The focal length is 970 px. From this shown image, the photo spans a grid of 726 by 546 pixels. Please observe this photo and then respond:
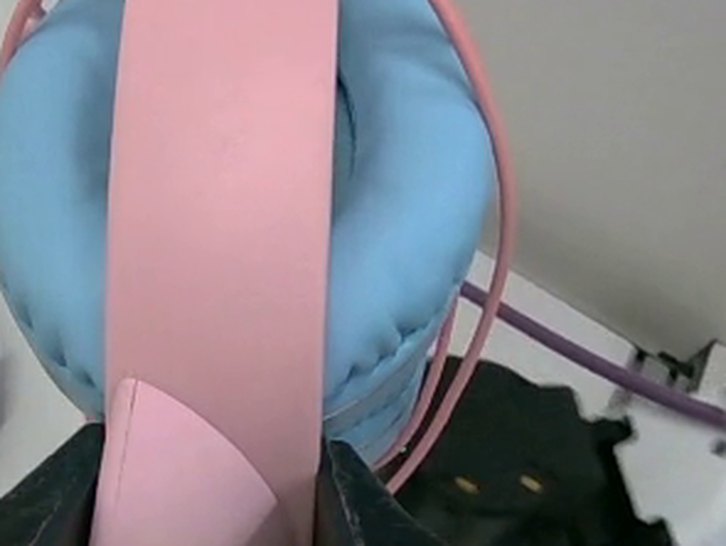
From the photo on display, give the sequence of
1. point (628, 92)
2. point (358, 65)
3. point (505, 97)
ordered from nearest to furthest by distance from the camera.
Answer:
point (358, 65)
point (628, 92)
point (505, 97)

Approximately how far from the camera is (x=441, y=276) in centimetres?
14.4

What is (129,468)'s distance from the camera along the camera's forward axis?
11.6cm

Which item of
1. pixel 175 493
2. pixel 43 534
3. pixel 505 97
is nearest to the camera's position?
pixel 43 534

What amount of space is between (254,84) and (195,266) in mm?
26

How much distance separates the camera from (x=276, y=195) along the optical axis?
4.99 inches

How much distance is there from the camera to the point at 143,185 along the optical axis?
12.5 centimetres

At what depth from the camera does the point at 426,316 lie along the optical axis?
0.142 m

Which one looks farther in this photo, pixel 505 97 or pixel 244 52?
pixel 505 97

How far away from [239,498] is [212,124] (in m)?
0.049

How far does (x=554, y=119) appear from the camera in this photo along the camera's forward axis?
0.777 meters

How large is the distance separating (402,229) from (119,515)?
57mm

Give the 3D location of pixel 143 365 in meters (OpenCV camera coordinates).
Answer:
(-0.028, 0.012, 0.122)

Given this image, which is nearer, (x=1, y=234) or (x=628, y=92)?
(x=1, y=234)

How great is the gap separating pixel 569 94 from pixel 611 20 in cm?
6.7

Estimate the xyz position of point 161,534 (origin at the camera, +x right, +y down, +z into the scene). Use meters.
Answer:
(-0.025, 0.032, 0.115)

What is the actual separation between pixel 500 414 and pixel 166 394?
0.223 meters

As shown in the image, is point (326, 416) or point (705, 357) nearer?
point (326, 416)

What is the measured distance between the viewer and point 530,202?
2.735ft

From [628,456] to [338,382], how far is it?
0.270 m

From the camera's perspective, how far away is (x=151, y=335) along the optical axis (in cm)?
12.2

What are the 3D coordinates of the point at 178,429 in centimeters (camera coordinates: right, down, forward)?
(-2.3, 2.0, 12.0)

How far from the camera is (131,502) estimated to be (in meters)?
0.115
